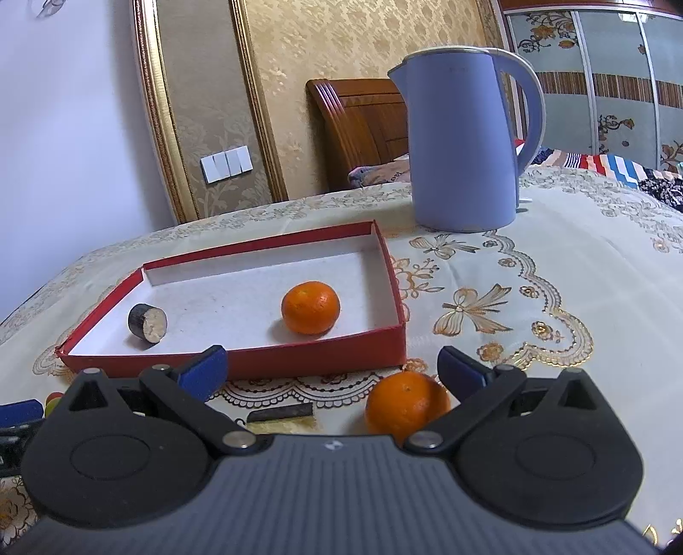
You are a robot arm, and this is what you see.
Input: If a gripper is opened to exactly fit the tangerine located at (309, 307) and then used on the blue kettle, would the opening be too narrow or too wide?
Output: too narrow
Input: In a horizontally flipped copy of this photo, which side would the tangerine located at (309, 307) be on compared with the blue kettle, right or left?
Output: right
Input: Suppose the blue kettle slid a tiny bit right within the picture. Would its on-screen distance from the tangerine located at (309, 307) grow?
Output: yes
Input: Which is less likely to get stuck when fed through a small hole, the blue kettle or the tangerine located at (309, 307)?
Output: the tangerine
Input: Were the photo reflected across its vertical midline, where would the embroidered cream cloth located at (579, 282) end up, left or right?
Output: left
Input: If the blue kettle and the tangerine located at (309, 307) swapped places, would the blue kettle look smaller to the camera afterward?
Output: no
